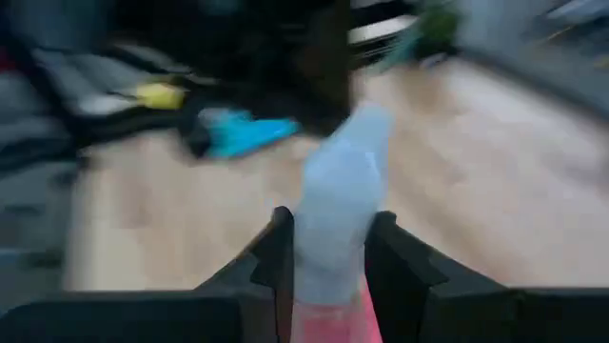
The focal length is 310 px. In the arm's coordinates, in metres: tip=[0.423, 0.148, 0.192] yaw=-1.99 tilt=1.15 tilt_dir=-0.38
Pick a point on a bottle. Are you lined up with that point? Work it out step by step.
Bottle: pixel (345, 167)
Going straight down, the gripper lands at: (332, 225)
Offset right in the picture ≈ 0.004 m
Offset up in the picture ≈ -0.001 m
Picture right, in the arm's axes = (cos(yaw), sin(yaw)) = (cos(-1.99), sin(-1.99)) = (-0.407, -0.913)
Picture up, in the arm's axes = (-sin(yaw), cos(yaw)) = (0.913, -0.407)
Move = offset right × picture right + offset up × picture up = 0.004 × (-0.407, -0.913) + (-0.001) × (0.913, -0.407) = (-0.003, -0.003) m
Goal = tip + move = (0.423, 0.148) + (-0.003, -0.003) = (0.420, 0.145) m
Distance to move = √((-0.003)² + (-0.003)²) = 0.004 m
Lined up (within 0.02 m)? 0.004 < 0.02, so yes
